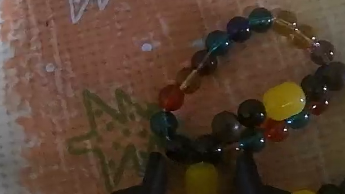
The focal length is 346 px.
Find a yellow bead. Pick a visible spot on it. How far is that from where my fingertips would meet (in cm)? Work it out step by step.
Where the fingertips would meet: at (199, 170), depth ≈ 13.1 cm
Yellow bead: at (201, 183), depth ≈ 11.0 cm
Forward = object depth - fingertip depth = 11.0 - 13.1 = -2.1 cm
Right of the fingertips ≈ 0.1 cm
Down from the fingertips ≈ -0.1 cm
Total distance = sqrt(forward^2 + right^2 + down^2) = sqrt((-2.1)^2 + 0.1^2 + (-0.1)^2) = 2.1 cm
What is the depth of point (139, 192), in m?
0.09
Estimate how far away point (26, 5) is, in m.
0.13
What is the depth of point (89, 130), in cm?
12.0
